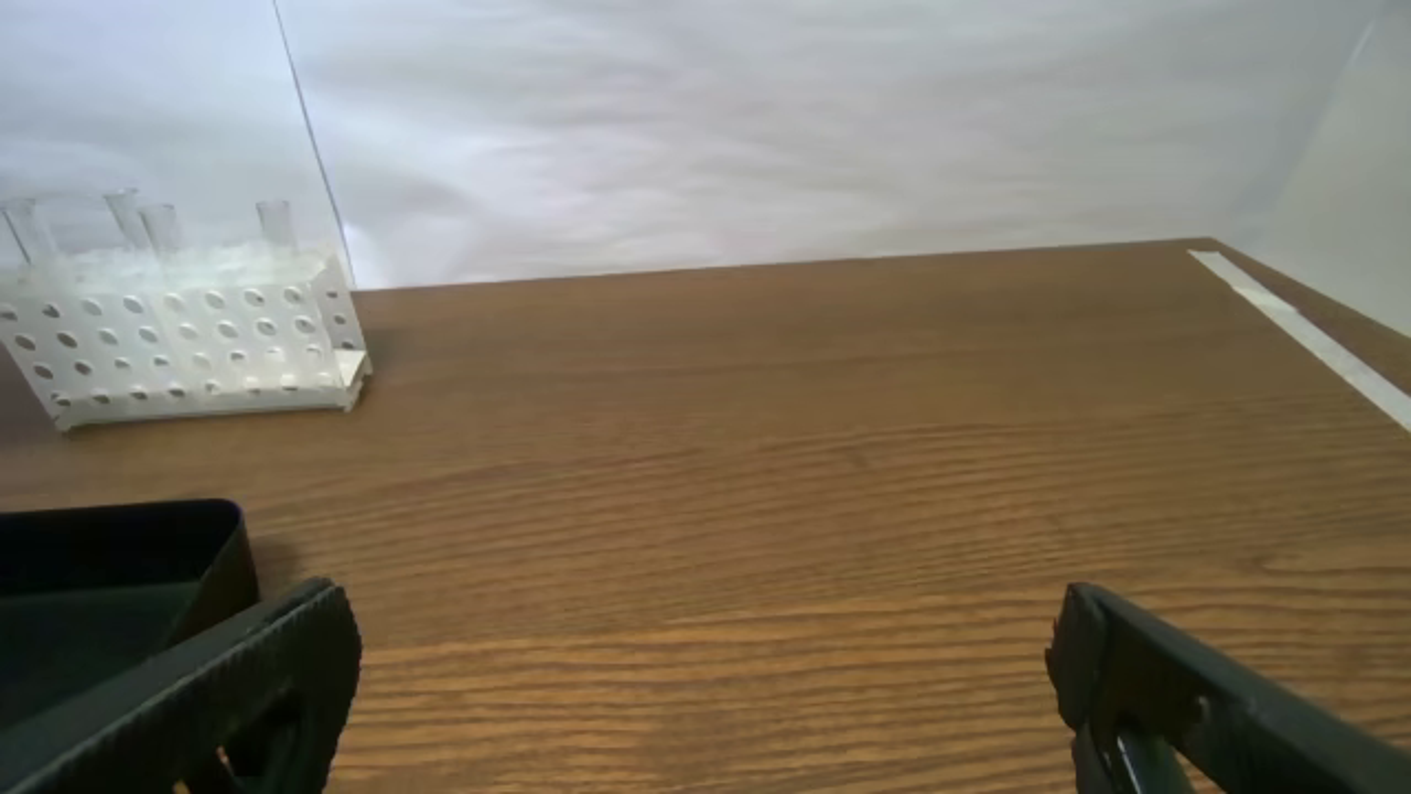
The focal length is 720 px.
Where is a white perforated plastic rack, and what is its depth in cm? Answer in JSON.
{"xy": [159, 329], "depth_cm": 41.7}
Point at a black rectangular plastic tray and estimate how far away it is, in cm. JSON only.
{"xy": [124, 574], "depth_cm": 32.4}
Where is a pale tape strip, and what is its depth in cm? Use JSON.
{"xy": [1390, 398], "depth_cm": 44.4}
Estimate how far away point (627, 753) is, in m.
0.26
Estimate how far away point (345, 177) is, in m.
0.56
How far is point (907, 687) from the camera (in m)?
0.28
